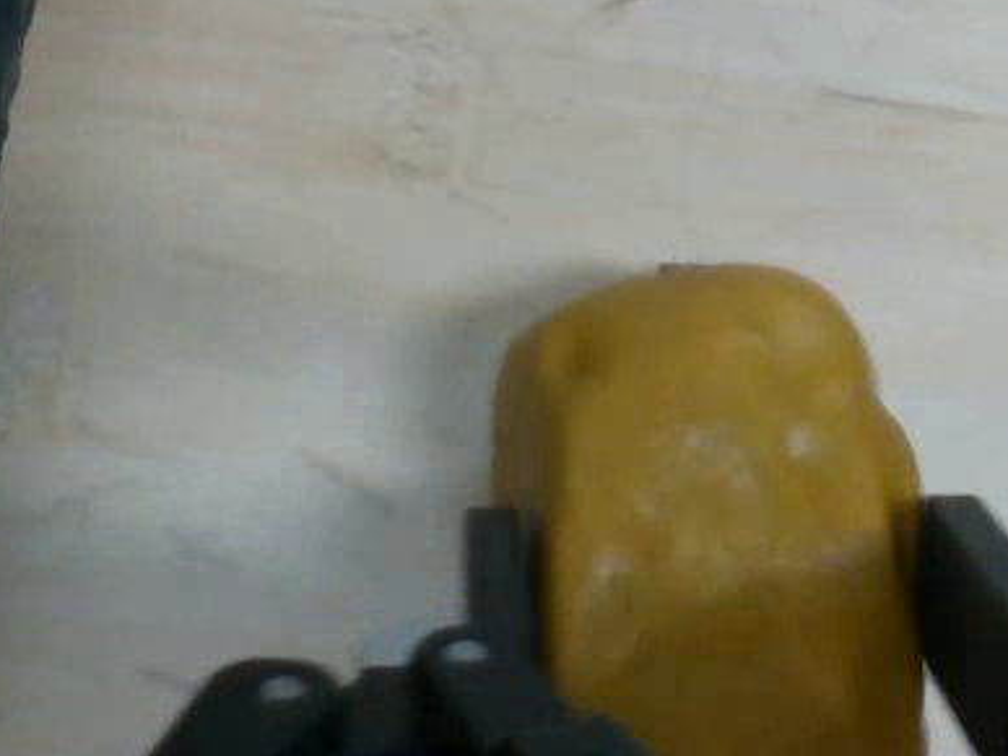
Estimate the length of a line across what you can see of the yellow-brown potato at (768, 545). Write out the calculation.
Physical span ≈ 4.5 cm
Edge pixels: (540, 550), (916, 542)
Span in the image = sqrt((916 - 540)^2 + (550 - 542)^2) = 376 px
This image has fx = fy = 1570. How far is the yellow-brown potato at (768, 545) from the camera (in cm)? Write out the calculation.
Distance = focal length * physical span / span in the image = 1570 * 4.5 / 376 = 18.8 cm
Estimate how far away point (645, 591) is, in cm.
17.5
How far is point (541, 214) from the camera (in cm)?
24.7
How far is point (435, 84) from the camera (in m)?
0.248
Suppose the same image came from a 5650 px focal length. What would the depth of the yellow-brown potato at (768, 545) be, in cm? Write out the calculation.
Distance = focal length * physical span / span in the image = 5650 * 4.5 / 376 = 67.6 cm
